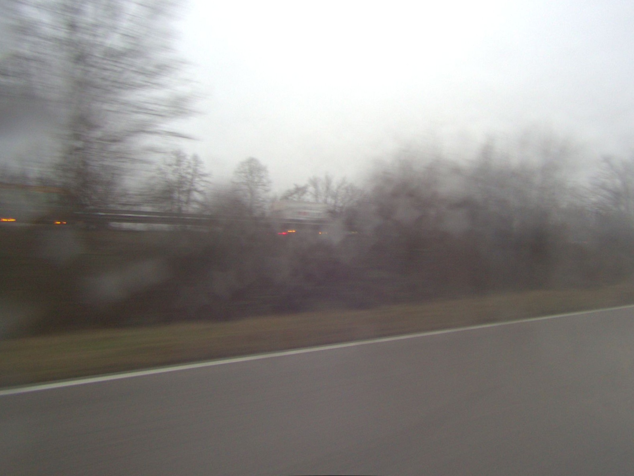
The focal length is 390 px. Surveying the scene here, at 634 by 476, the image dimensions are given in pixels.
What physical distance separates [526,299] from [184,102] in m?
10.7

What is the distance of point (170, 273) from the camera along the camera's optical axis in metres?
9.29

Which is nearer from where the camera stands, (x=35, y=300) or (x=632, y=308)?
(x=35, y=300)

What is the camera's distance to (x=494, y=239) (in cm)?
1478

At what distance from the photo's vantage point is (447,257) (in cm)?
1355

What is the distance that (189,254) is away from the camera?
989 cm

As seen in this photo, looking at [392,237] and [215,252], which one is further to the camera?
[392,237]

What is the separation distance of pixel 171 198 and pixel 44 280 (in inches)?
128

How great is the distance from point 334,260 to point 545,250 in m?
9.59

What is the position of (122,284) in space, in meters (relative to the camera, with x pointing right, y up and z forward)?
(-4.24, -0.98, 8.76)

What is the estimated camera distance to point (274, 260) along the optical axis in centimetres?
1085

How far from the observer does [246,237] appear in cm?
1068

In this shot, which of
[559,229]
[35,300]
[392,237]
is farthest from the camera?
[559,229]

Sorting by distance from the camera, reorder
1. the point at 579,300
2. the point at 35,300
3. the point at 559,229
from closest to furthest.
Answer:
1. the point at 35,300
2. the point at 579,300
3. the point at 559,229

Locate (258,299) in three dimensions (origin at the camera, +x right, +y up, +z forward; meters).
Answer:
(-1.46, -1.50, 9.95)

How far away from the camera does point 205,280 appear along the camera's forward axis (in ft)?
32.3

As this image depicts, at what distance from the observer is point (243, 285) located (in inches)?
397

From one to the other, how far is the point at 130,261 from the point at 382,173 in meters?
8.81

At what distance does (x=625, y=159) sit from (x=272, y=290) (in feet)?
94.1

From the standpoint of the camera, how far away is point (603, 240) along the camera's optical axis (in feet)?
63.3

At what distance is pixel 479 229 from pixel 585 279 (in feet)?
20.8

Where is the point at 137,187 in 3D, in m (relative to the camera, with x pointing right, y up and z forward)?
(-5.34, 1.43, 11.93)

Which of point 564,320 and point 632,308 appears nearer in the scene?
point 564,320
